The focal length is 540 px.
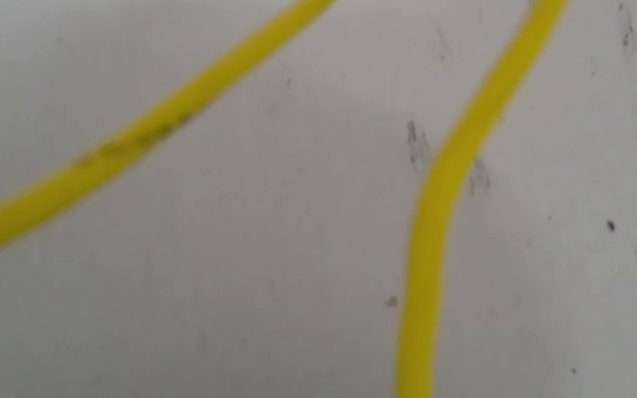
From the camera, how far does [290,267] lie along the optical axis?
0.368ft

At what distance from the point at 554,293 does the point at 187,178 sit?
0.270ft

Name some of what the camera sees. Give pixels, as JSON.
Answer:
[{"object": "yellow cable", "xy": [418, 246]}]

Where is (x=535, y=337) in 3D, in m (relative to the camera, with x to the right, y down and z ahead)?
(0.047, 0.028, 0.115)

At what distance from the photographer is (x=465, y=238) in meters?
0.117

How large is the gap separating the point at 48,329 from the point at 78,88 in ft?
0.156

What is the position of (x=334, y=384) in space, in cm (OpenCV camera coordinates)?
(0.3, 3.6, 10.9)

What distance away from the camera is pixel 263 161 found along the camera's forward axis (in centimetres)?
11.5

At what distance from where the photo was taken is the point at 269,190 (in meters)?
0.114

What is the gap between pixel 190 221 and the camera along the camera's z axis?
0.367ft

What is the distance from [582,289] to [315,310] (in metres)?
0.059

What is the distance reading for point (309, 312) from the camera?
0.111 metres

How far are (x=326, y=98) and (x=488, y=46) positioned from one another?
39 mm

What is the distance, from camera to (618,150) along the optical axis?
12.3 centimetres

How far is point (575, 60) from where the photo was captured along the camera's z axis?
0.412 feet
